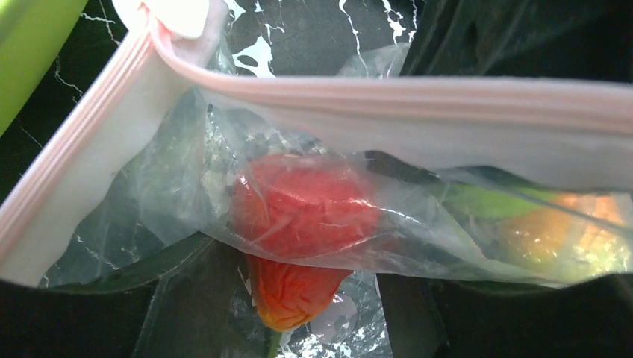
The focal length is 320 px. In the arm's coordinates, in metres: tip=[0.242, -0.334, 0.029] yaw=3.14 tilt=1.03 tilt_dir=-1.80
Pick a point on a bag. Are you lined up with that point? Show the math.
Bag: at (192, 148)
Spot straight below the gripper: (305, 220)
Offset right in the image ≈ -0.050 m
Offset up in the image ≈ 0.032 m
Image right, in the arm's axes = (cos(yaw), sin(yaw)) = (cos(3.14), sin(3.14)) = (-1.000, 0.002)
Image up, in the arm's axes = (-sin(yaw), cos(yaw)) = (-0.002, -1.000)
Move = offset right × image right + offset up × image up = -0.050 × (-1.000, 0.002) + 0.032 × (-0.002, -1.000) = (0.050, -0.032) m
New position = tip + move = (0.242, -0.334) + (0.050, -0.032) = (0.292, -0.366) m
Length of the move = √(0.050² + (-0.032)²) = 0.059 m
Lined up (within 0.02 m)? 0.059 ≥ 0.02, so no
